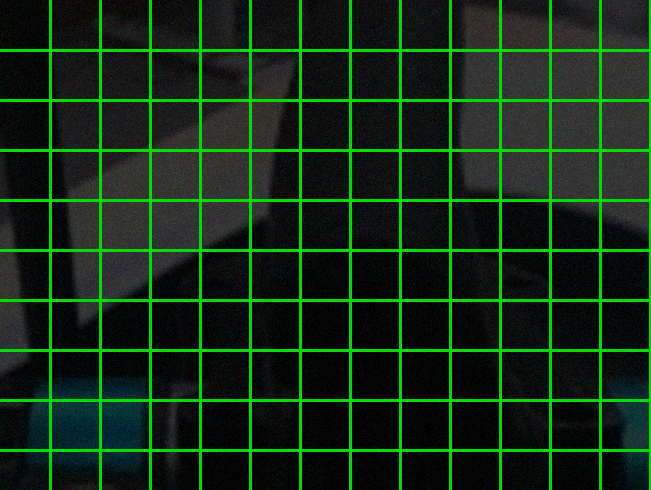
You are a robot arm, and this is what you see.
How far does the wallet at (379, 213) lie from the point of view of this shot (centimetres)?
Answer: 9
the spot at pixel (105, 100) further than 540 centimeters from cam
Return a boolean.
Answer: false
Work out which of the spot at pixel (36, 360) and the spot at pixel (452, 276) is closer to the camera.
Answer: spot at pixel (452, 276)
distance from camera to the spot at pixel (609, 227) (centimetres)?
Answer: 31
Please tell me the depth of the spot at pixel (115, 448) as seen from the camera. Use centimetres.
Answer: 9
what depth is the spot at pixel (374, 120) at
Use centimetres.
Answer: 10
